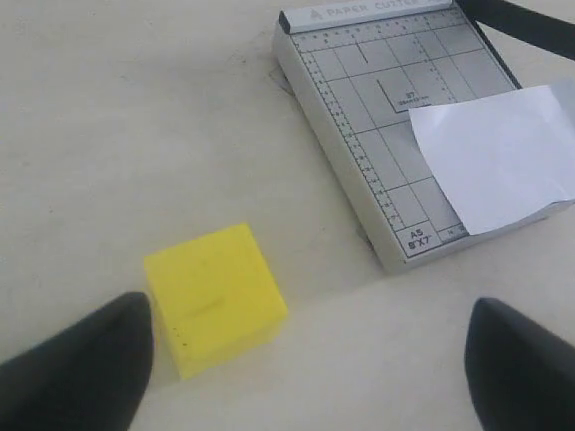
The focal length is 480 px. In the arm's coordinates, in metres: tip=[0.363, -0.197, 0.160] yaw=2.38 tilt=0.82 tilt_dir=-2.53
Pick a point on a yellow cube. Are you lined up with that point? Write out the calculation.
Yellow cube: at (221, 307)
Spot straight below the gripper: (236, 399)
Gap right in the image ~ -0.017 m
Gap up in the image ~ 0.040 m
Image right, in the arm's axes = (cos(yaw), sin(yaw)) = (cos(2.38), sin(2.38)) = (-0.724, 0.690)
Image up, in the arm's axes = (-sin(yaw), cos(yaw)) = (-0.690, -0.724)
Move = gap right * image right + gap up * image up = -0.017 * (-0.724, 0.690) + 0.040 * (-0.690, -0.724) = (-0.015, -0.041) m
New position = tip + move = (0.363, -0.197) + (-0.015, -0.041) = (0.348, -0.238) m
Length of the move = sqrt((-0.015)**2 + (-0.041)**2) = 0.044 m
Lined up (within 0.02 m)? 0.044 >= 0.02, so no
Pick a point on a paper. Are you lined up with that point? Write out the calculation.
Paper: at (512, 154)
Spot straight below the gripper: (236, 399)
Gap right in the image ~ 0.196 m
Gap up in the image ~ 0.184 m
Image right, in the arm's axes = (cos(yaw), sin(yaw)) = (cos(2.38), sin(2.38)) = (-0.724, 0.690)
Image up, in the arm's axes = (-sin(yaw), cos(yaw)) = (-0.690, -0.724)
Move = gap right * image right + gap up * image up = 0.196 * (-0.724, 0.690) + 0.184 * (-0.690, -0.724) = (-0.269, 0.002) m
New position = tip + move = (0.363, -0.197) + (-0.269, 0.002) = (0.094, -0.195) m
Length of the move = sqrt((-0.269)**2 + 0.002**2) = 0.269 m
Lined up (within 0.02 m)? 0.269 >= 0.02, so no
